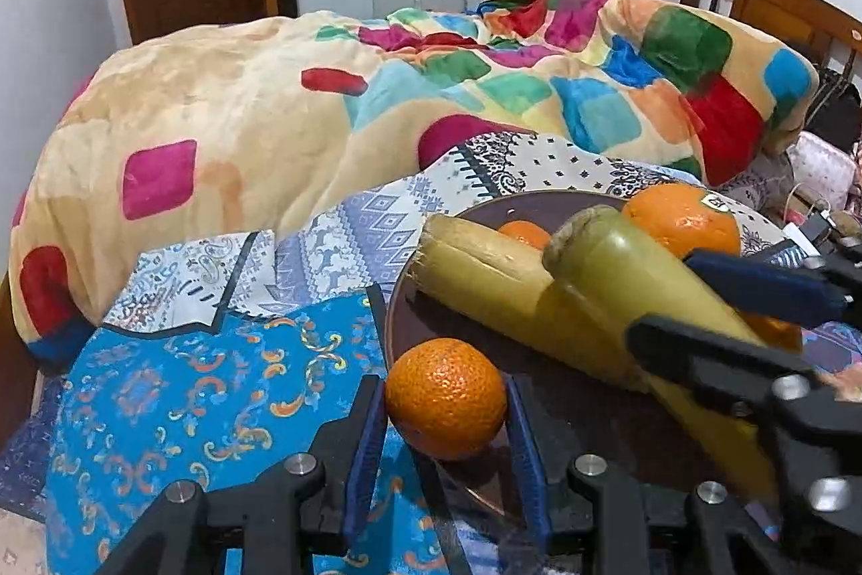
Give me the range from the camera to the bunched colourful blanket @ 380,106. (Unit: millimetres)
The camera is 351 mm from the bunched colourful blanket @ 380,106.

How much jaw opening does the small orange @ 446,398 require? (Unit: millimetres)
Looks like 35 mm.

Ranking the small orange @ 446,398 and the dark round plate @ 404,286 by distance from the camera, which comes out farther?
The dark round plate, it's more distant.

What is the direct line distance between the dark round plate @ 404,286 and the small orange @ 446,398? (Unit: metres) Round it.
Roughly 0.08 m.

